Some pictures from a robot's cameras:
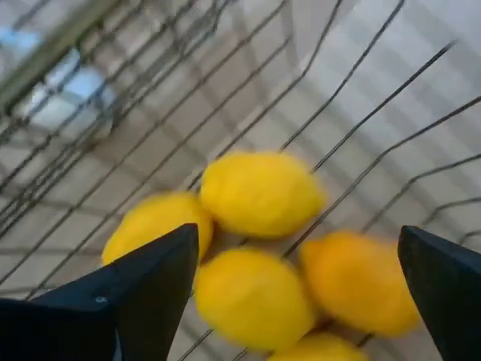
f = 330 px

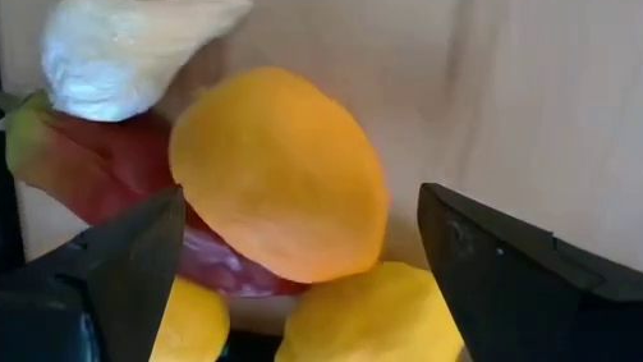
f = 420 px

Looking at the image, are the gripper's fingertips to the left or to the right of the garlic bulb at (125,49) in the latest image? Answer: right
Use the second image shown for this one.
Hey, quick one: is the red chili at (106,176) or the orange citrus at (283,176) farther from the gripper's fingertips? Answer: red chili
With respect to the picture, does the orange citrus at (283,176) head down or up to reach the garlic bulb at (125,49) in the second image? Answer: up
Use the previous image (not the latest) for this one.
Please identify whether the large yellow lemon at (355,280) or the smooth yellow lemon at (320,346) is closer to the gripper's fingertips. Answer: large yellow lemon
